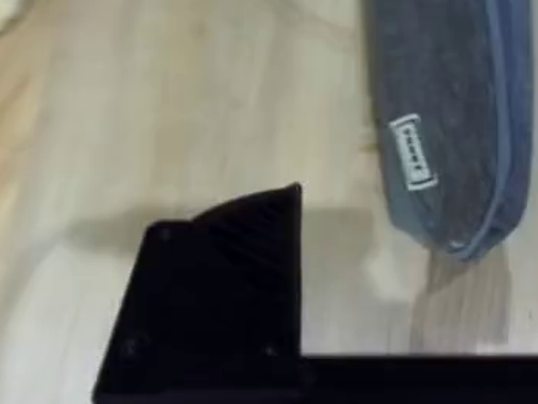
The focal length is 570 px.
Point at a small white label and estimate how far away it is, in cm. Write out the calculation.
Location: (421, 180)
Edge pixels: (403, 118), (424, 188)
Span in the image = sqrt((424 - 403)^2 + (188 - 118)^2) = 73 px
Actual span: about 4.1 cm
Depth = focal length * actual span / span in the image = 570 * 4.1 / 73 = 32.0 cm
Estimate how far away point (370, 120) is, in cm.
33.2
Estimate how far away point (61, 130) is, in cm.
32.0
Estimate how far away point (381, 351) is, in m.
0.315
